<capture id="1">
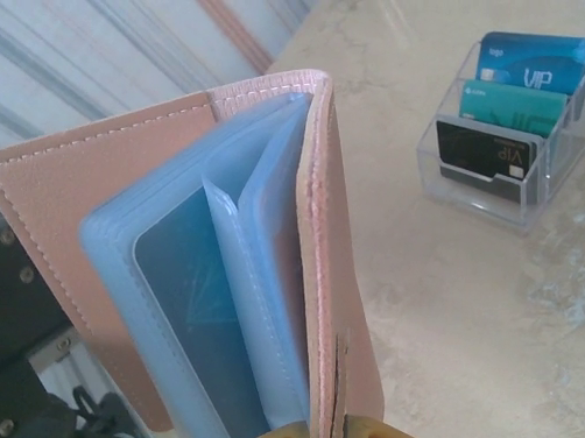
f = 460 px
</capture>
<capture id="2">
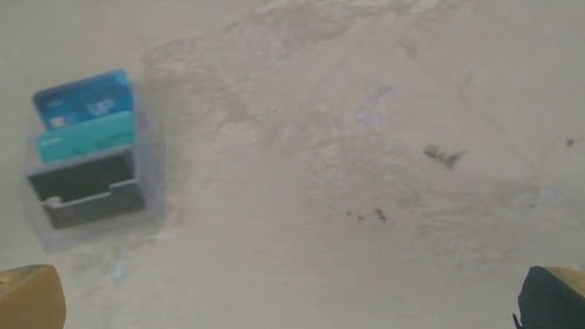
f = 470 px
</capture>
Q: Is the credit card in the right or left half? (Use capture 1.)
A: right
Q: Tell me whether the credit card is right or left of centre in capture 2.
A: left
